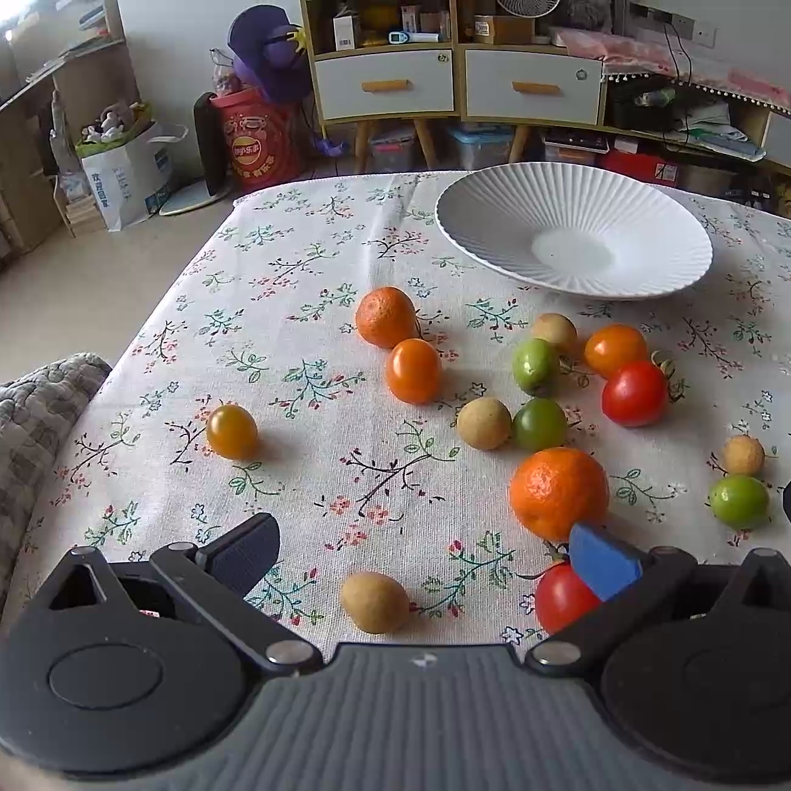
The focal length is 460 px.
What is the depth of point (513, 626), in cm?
17.1
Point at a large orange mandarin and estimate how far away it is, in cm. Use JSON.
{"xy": [558, 490], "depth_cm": 17.2}
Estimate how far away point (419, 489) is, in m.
0.22
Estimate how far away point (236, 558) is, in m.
0.11
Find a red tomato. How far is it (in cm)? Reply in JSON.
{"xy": [636, 393], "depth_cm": 20.9}
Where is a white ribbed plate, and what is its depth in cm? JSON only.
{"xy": [571, 229], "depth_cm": 34.1}
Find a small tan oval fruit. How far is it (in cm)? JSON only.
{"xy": [375, 600], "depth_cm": 16.2}
